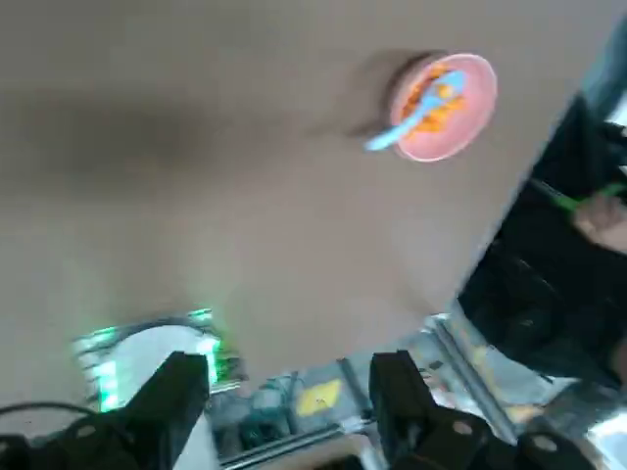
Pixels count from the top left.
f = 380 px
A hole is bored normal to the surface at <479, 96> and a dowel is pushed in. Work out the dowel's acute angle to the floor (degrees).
17°.
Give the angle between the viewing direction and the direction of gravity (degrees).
47°.
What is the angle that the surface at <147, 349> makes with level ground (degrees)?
78°.
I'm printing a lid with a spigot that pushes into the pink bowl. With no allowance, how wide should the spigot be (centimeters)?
12.7 centimeters.
